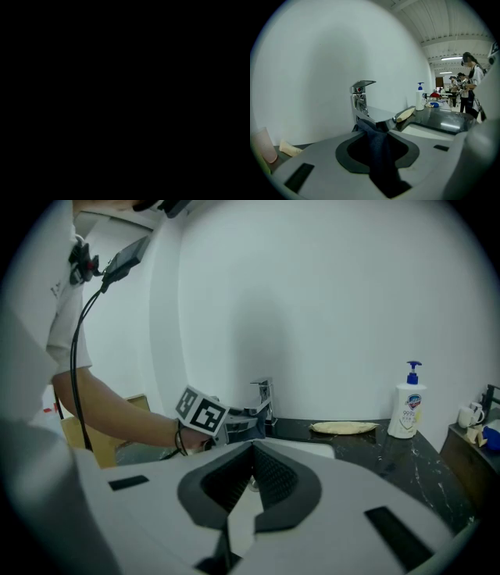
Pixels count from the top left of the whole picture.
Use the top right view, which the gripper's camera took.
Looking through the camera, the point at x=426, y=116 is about 0.270m away.
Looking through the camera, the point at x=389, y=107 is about 0.377m away.
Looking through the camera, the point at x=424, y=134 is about 0.179m away.
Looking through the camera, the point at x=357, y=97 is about 0.153m away.
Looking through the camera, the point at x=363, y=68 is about 0.253m away.
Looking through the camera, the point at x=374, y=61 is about 0.286m away.
